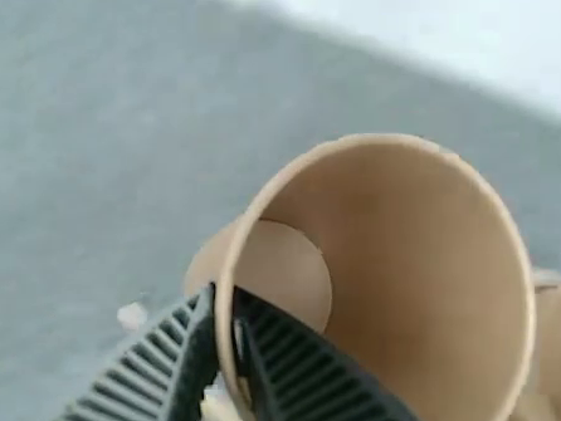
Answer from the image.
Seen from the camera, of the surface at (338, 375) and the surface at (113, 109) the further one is the surface at (113, 109).
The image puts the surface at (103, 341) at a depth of 323 mm.
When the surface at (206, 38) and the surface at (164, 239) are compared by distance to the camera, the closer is the surface at (164, 239).
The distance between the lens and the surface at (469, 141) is 430 mm.
